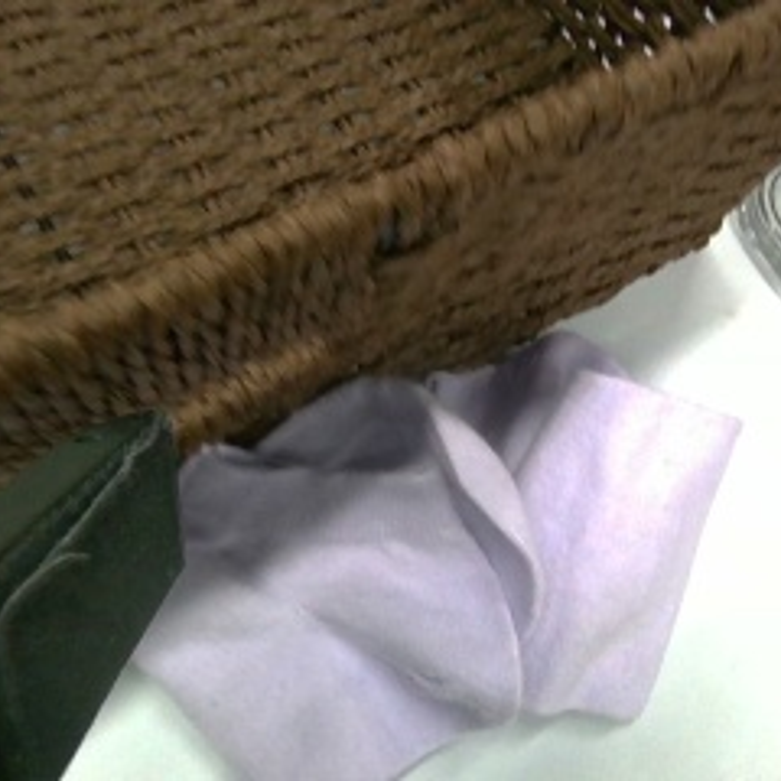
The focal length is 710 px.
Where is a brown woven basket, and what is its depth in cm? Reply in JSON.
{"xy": [112, 206], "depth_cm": 20.7}
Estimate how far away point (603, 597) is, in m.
0.174
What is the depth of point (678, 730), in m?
0.185
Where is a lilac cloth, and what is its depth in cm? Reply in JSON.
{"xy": [444, 541], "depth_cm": 16.8}
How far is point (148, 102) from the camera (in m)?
0.222
